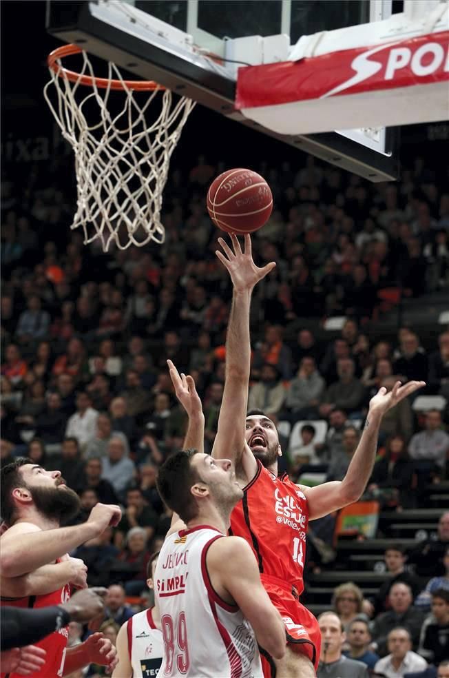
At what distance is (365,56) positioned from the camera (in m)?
9.09

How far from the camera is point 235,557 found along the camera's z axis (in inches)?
282

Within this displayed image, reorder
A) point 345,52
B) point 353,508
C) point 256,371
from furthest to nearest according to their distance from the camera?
point 256,371 → point 353,508 → point 345,52

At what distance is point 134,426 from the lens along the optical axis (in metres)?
25.1

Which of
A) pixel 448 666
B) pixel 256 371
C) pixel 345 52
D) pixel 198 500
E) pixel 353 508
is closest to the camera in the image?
pixel 198 500

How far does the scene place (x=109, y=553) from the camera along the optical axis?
803 inches

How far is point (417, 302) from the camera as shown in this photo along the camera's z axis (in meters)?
27.2

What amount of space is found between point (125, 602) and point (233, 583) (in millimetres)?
11728

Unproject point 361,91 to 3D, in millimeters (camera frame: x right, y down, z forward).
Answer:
(608, -1092, 8989)

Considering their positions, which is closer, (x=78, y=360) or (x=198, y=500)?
(x=198, y=500)

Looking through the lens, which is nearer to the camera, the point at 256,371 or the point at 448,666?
the point at 448,666

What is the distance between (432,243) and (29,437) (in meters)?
5.94

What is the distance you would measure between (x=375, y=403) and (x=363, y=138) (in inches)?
62.4

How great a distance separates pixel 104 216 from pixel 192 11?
2441 millimetres

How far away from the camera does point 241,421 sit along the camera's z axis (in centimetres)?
911

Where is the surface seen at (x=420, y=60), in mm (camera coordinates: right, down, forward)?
(845, -1198, 8759)

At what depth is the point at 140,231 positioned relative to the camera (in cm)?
3250

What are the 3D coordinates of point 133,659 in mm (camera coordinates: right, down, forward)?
(-493, 1742, 11062)

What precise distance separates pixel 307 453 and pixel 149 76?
13410 mm

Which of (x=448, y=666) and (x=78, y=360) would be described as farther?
(x=78, y=360)

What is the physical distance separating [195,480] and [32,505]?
2.45ft

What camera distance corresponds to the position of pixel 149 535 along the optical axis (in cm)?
2047

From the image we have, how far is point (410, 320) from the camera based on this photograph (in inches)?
1060
